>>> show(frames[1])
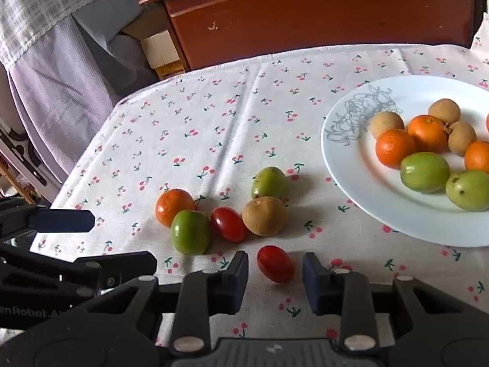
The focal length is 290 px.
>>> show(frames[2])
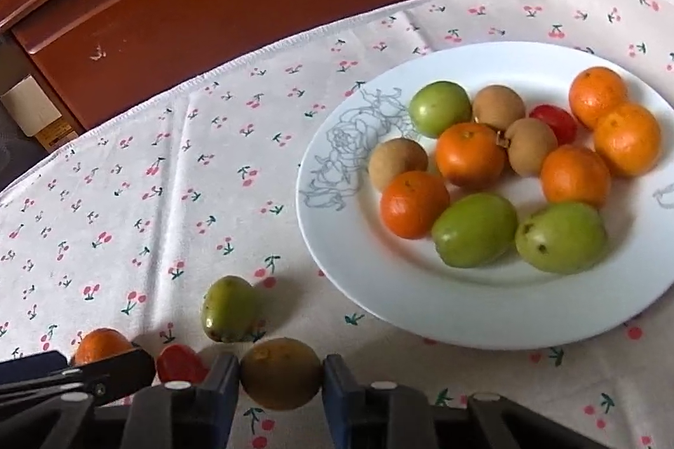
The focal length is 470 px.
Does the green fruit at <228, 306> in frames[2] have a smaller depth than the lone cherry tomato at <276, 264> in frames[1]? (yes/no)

No

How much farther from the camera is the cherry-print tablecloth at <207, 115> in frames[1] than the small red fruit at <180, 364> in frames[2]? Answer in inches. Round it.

5 in

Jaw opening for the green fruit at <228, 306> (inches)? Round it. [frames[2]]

1 in

